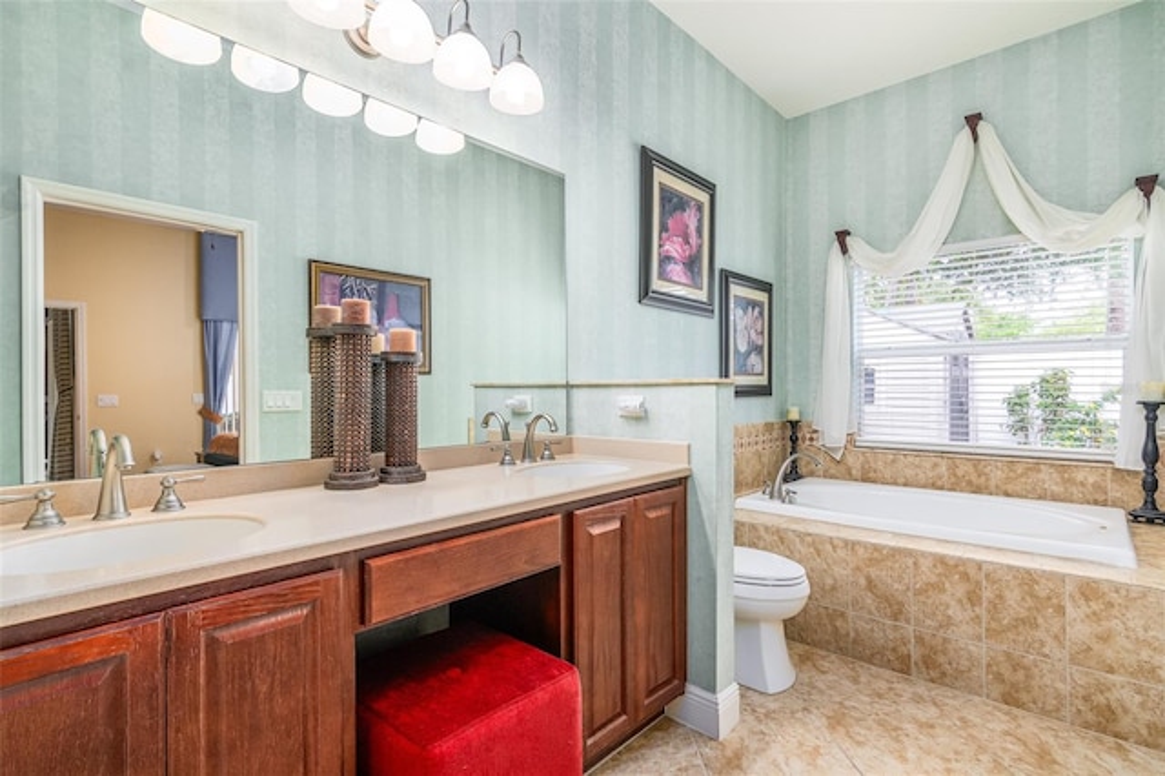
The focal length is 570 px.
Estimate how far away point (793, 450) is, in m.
3.664
